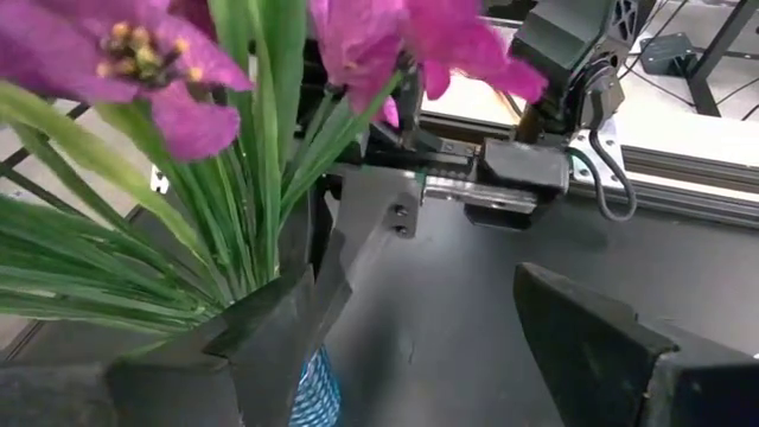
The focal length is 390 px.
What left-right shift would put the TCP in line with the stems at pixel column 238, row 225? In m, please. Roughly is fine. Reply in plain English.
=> Roughly 0.06 m left for the stems at pixel column 238, row 225.
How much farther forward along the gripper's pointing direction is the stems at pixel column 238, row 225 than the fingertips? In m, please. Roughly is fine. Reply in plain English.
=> Roughly 0.02 m.
